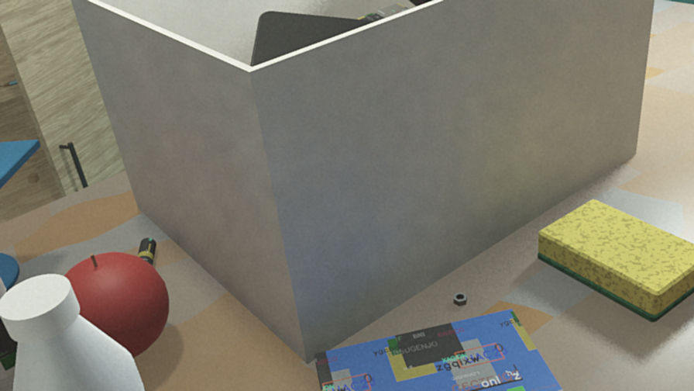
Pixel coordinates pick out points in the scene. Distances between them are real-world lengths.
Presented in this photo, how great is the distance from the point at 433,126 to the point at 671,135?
13.78 inches

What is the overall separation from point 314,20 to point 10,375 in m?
0.357

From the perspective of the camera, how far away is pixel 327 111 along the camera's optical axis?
417 millimetres

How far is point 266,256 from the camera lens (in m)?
0.467

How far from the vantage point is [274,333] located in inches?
20.38

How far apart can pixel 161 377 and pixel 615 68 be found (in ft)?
1.479

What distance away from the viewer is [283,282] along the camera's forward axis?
18.16 inches

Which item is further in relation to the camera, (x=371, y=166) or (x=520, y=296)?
(x=520, y=296)

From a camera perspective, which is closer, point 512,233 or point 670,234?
point 670,234

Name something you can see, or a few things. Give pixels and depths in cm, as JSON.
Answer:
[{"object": "nut", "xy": [460, 299], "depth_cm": 52.8}, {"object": "sponge", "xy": [620, 258], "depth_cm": 50.4}]

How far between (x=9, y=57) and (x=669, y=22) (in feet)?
3.681

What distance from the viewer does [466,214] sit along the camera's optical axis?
54.2 centimetres

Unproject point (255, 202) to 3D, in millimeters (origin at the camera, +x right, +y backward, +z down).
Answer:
(-59, -443, 5)

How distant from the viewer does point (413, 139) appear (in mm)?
473

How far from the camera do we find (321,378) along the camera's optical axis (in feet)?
1.461

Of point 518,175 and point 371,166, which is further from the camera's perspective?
point 518,175

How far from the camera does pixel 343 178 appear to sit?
44.5cm

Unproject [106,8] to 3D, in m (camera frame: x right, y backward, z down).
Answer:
(-0.182, -0.523, -0.141)
